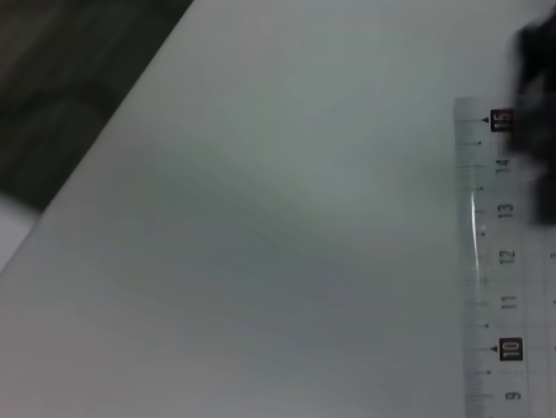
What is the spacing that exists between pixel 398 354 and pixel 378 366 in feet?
0.037

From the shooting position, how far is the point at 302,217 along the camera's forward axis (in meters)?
0.384

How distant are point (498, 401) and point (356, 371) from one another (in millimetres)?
64

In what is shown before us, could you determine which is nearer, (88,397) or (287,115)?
(88,397)

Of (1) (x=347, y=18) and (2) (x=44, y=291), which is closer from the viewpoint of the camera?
(2) (x=44, y=291)

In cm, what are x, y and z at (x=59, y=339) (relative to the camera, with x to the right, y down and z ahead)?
(-8.9, 5.3, 33.9)

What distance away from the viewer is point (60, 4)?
40.39 inches

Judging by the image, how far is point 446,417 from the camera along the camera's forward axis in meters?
0.344

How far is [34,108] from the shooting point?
938mm

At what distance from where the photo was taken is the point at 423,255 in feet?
1.256

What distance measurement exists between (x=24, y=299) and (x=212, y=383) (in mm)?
85

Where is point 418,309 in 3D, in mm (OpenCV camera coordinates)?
(64, 46, 368)

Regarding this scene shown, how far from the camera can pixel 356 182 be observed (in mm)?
399

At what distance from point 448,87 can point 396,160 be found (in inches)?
2.39

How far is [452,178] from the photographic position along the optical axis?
0.408 m

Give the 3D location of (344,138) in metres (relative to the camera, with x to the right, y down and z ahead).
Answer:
(0.034, -0.036, 0.411)

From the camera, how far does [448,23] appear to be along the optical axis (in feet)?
1.512

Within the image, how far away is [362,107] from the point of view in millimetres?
422

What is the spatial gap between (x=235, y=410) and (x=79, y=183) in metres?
0.127

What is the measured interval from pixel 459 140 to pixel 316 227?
9.7cm

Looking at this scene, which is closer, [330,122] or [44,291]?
[44,291]
